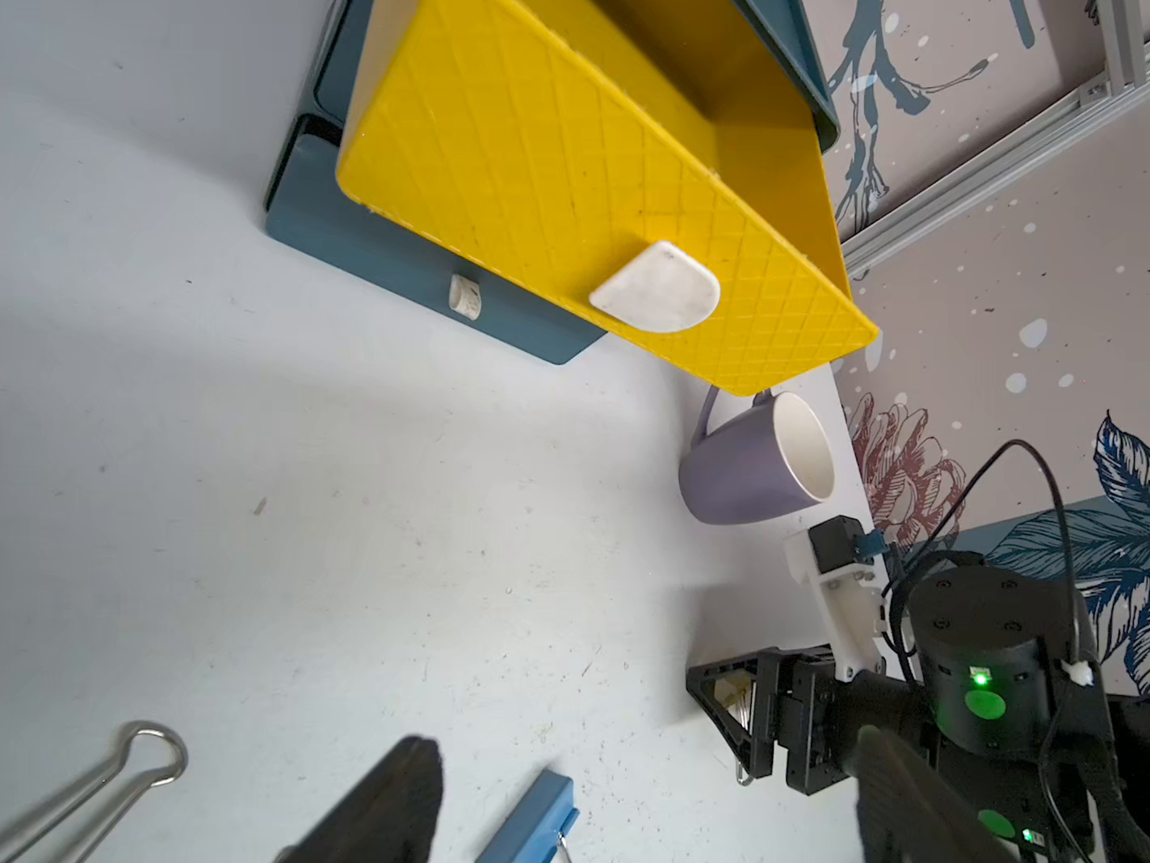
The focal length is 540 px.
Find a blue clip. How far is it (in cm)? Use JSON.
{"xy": [517, 856], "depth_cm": 24.8}
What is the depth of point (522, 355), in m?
0.375
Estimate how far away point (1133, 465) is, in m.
0.602
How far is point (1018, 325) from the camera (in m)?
0.700
